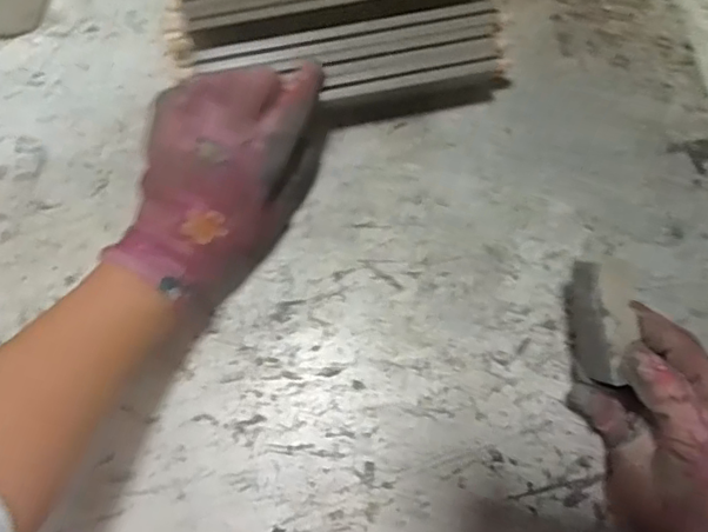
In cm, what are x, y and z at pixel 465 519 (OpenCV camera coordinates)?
(7.3, 16.7, 43.8)

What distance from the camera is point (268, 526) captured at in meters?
0.44

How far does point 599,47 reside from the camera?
51.5 centimetres

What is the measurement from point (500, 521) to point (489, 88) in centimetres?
30.8

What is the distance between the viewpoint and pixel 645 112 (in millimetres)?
503

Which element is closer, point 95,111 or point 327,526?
point 327,526

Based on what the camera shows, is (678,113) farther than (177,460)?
Yes

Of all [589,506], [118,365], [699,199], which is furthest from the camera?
[699,199]

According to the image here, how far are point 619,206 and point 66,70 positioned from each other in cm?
42.9

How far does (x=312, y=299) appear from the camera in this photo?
1.543 feet

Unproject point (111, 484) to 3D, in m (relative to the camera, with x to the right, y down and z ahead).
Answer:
(-0.162, 0.146, 0.445)

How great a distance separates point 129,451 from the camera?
45.0cm

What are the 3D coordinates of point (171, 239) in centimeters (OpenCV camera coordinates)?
(-10.6, -1.5, 38.8)

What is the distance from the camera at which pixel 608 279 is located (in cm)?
36.6

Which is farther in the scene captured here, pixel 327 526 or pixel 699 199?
pixel 699 199

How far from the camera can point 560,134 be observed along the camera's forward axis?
0.50m

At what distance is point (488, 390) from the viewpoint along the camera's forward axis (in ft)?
1.50

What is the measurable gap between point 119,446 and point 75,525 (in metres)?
0.06

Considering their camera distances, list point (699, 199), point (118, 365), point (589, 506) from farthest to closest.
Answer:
point (699, 199) > point (589, 506) > point (118, 365)

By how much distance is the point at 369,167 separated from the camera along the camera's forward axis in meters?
0.49

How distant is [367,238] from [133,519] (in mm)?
246

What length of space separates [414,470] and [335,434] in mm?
58

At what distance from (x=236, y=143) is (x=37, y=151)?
0.683 feet
